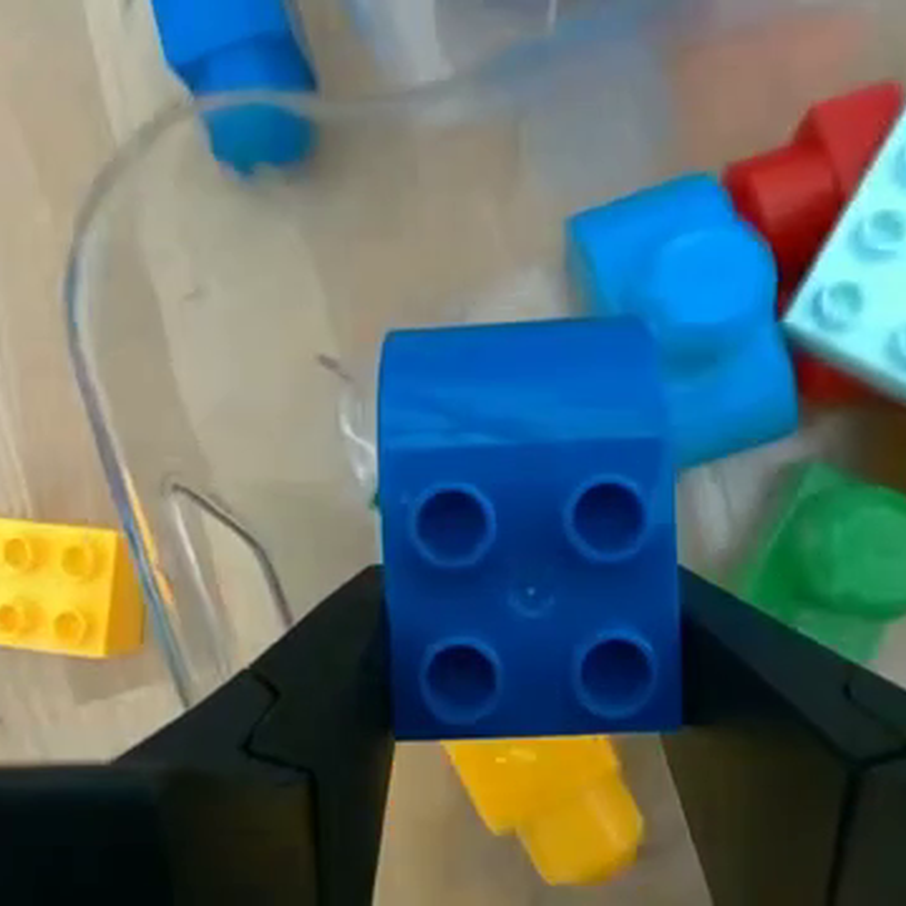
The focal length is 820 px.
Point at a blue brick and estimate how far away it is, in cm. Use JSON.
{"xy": [524, 567], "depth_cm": 8.4}
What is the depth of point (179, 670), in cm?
21.3
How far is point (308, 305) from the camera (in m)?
0.219
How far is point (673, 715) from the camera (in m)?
0.087
